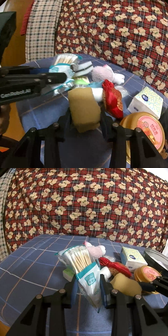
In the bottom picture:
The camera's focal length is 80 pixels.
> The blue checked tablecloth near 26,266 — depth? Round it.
The camera is 0.22 m from the blue checked tablecloth near 26,266.
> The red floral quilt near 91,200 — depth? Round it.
The camera is 0.43 m from the red floral quilt near 91,200.
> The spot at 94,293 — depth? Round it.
The camera is 0.09 m from the spot at 94,293.
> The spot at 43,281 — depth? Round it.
The camera is 0.18 m from the spot at 43,281.
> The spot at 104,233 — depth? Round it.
The camera is 0.55 m from the spot at 104,233.
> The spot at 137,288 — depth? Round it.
The camera is 0.11 m from the spot at 137,288.
